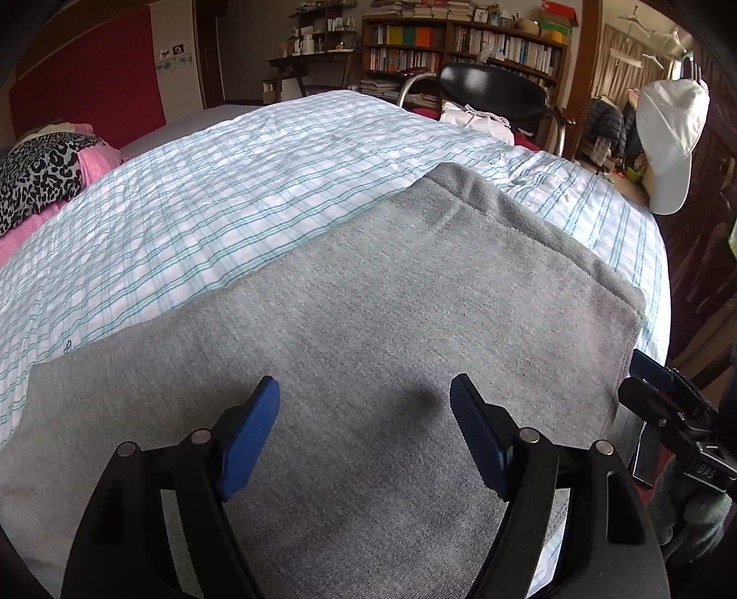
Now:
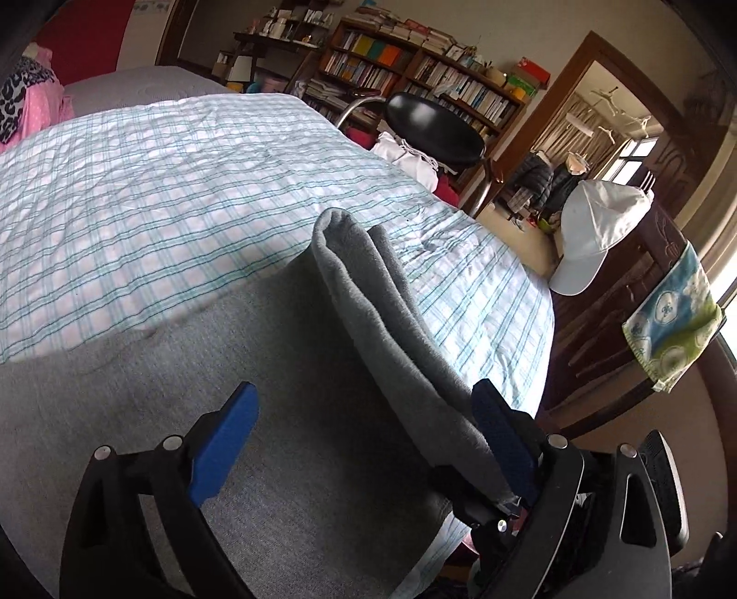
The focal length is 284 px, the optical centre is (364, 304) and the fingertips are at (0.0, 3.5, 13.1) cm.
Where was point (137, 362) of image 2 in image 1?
[210, 310]
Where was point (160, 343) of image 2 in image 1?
[234, 288]
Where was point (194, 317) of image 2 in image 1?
[272, 261]
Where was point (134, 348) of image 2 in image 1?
[207, 300]
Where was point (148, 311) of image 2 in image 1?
[229, 276]
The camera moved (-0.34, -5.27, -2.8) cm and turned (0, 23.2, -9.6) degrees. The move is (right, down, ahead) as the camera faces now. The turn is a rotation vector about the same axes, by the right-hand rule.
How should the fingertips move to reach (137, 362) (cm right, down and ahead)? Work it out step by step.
In image 1: (210, 310)
Lens distortion: too large to triangulate
Estimated depth ≈ 13.2 cm
Right of the camera ≈ -14.1 cm
Down from the camera ≈ 3.7 cm
From the fingertips = (right, down, depth) − fingertips = (-14.1, 3.7, 13.2) − (0.0, 3.5, 13.1) = (-14.1, 0.2, 0.1) cm
Between the fingers? no
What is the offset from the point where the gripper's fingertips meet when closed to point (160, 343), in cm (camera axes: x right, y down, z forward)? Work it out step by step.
In image 1: (234, 288)
Lens distortion: too large to triangulate
Estimated depth ≈ 14.7 cm
Right of the camera ≈ -13.2 cm
Down from the camera ≈ 2.5 cm
From the fingertips = (right, down, depth) − fingertips = (-13.2, 2.5, 14.7) − (0.0, 3.5, 13.1) = (-13.2, -1.0, 1.6) cm
Between the fingers? no
